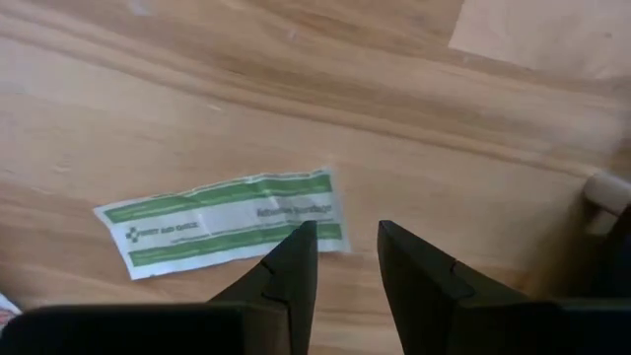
The gap from the gripper tips to the lone green-and-white strip is around 0.05 m.
